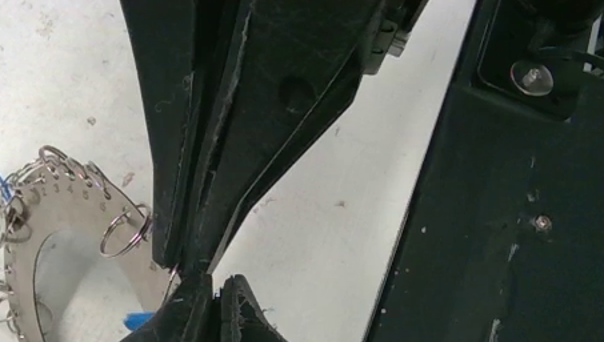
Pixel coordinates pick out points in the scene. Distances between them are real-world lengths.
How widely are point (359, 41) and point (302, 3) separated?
0.042 ft

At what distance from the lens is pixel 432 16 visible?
43.3 centimetres

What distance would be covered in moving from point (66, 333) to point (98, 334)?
16mm

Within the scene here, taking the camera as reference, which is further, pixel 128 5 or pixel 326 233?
pixel 326 233

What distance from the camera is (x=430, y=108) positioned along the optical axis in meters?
0.395

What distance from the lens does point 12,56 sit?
34.6 centimetres

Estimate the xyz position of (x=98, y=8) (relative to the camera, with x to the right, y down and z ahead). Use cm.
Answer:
(-13.4, -10.7, 37.5)

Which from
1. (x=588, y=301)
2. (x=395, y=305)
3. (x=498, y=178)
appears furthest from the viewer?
(x=498, y=178)

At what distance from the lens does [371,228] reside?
344mm

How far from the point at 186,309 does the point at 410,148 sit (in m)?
0.285

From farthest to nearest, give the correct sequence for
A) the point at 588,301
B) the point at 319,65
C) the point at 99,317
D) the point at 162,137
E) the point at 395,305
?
the point at 588,301, the point at 395,305, the point at 99,317, the point at 162,137, the point at 319,65

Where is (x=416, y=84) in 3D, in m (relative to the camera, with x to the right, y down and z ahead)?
(0.075, -0.057, 0.401)

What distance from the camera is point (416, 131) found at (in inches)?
15.10

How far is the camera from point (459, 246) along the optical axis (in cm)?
34.9

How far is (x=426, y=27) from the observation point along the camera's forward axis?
0.426 m

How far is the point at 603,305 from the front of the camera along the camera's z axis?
35.1 centimetres

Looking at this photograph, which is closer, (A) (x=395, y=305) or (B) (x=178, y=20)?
(B) (x=178, y=20)

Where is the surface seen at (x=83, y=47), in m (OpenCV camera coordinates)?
(-0.139, -0.079, 0.359)

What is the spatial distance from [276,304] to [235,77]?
208 millimetres

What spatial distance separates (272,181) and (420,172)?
0.228 meters

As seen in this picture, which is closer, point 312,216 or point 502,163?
point 312,216

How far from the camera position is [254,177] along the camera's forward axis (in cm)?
14.0

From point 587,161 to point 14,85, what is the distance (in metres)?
0.367
